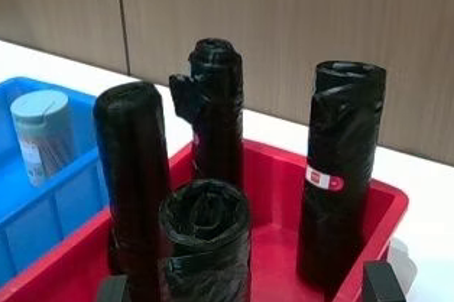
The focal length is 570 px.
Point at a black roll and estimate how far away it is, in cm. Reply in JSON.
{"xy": [204, 272], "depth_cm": 22.7}
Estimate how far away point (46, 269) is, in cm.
34.2
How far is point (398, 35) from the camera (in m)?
0.53
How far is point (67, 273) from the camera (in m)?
0.36
